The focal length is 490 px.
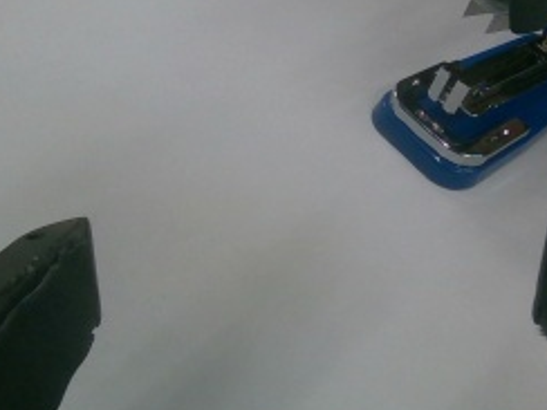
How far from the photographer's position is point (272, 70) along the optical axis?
24.1cm

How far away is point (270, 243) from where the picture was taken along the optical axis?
0.182m

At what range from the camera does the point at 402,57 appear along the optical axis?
0.264m

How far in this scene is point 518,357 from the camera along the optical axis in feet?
0.560

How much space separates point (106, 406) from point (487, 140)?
180mm

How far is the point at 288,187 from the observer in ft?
0.655

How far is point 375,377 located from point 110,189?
0.117 metres

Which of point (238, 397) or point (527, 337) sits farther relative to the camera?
point (527, 337)

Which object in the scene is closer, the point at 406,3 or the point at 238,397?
the point at 238,397

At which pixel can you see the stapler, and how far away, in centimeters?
[485,128], 21.3 centimeters

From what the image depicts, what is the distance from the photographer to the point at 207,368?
0.498 ft

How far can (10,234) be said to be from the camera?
6.62 inches

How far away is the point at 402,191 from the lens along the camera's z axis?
20.7 cm

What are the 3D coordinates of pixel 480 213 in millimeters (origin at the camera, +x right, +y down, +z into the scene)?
(88, 4, 207)

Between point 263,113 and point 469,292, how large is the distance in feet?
0.378

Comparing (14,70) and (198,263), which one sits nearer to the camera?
(198,263)

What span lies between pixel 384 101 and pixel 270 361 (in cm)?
13.1

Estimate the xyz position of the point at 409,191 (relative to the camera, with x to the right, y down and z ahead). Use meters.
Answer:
(0.058, -0.006, 0.208)
